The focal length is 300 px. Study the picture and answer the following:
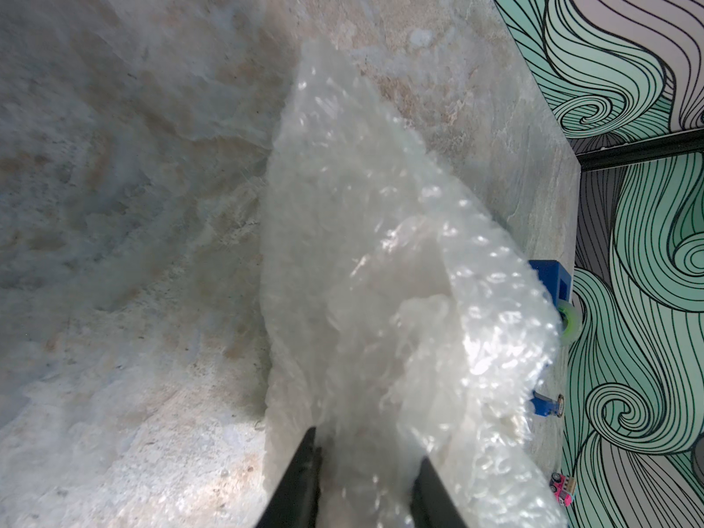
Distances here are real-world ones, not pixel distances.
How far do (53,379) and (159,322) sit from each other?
36 mm

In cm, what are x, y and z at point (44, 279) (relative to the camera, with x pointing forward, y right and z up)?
(10.8, -10.9, -0.5)

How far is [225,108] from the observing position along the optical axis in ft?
0.49

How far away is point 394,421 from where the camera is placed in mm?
72

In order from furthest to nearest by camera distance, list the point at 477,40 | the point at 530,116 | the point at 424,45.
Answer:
the point at 530,116, the point at 477,40, the point at 424,45

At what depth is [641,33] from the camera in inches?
15.74

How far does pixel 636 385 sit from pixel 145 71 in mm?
864

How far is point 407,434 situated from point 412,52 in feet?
0.88

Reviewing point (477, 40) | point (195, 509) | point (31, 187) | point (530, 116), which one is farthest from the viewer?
point (530, 116)

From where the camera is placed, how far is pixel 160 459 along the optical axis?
129 mm

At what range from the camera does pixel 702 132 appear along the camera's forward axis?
541 mm

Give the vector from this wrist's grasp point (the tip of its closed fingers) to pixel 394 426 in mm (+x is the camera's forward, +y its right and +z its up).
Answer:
(-22, 8, 15)

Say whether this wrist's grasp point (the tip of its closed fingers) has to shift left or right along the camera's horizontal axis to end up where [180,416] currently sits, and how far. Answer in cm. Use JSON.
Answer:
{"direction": "left", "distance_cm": 8.0}

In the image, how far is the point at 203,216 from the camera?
0.14m

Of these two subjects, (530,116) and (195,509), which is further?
(530,116)

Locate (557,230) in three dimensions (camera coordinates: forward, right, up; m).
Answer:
(0.529, 0.375, 0.056)

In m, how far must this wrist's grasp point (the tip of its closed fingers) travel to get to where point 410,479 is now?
0.03

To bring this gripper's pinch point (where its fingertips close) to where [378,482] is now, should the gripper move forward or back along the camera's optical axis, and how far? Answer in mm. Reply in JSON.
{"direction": "back", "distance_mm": 24}

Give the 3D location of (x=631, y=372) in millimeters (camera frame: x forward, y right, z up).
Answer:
(588, 577, -209)

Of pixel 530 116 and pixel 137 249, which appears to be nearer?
pixel 137 249

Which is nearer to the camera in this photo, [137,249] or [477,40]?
[137,249]

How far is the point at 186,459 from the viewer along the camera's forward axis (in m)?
0.14

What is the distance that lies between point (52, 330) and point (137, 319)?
0.082 feet

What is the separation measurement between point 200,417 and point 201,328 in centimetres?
3.9

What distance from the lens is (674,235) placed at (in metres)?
0.56

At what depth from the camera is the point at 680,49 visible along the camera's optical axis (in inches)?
16.27

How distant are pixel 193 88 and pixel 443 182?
0.13 meters
